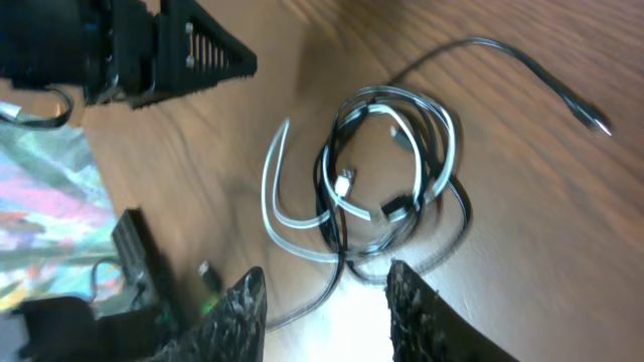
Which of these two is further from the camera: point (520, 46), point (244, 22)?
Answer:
Point (244, 22).
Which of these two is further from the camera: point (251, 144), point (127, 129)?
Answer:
Point (127, 129).
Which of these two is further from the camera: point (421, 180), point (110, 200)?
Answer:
Point (110, 200).
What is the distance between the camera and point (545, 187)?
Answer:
0.229m.
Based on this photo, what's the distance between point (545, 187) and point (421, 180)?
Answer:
0.087m.
